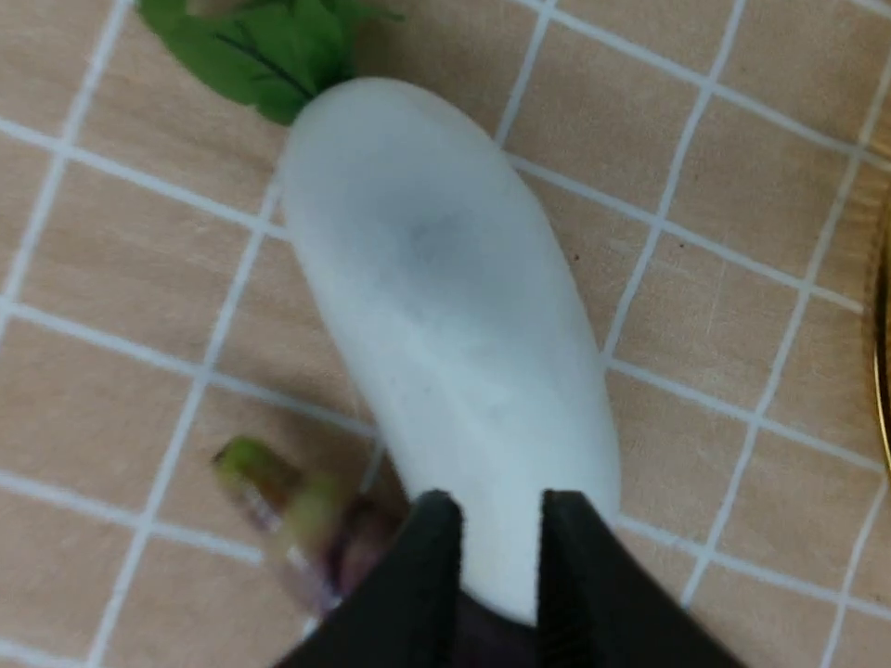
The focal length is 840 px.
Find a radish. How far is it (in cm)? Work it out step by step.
Pixel: (433, 265)
Endpoints: (323, 319), (537, 200)
Span in the image = sqrt((537 - 323)^2 + (319 - 200)^2) = 245 px
Real span ≈ 5.6 cm
Depth = focal length * real span / span in the image = 840 * 5.6 / 245 = 19.2 cm
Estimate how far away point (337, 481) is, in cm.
22.2
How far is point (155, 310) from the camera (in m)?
0.216
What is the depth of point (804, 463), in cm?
25.1
